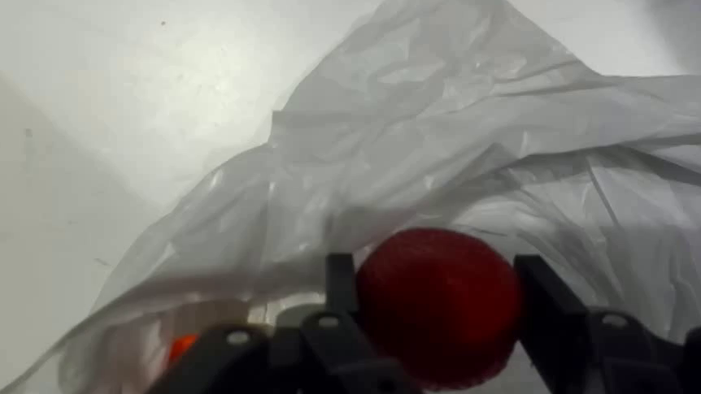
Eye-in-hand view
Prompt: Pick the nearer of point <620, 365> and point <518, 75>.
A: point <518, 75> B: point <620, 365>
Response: B

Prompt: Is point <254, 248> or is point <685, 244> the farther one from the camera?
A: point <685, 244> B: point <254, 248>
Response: A

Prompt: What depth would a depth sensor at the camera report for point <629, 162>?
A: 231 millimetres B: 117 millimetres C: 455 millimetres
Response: A

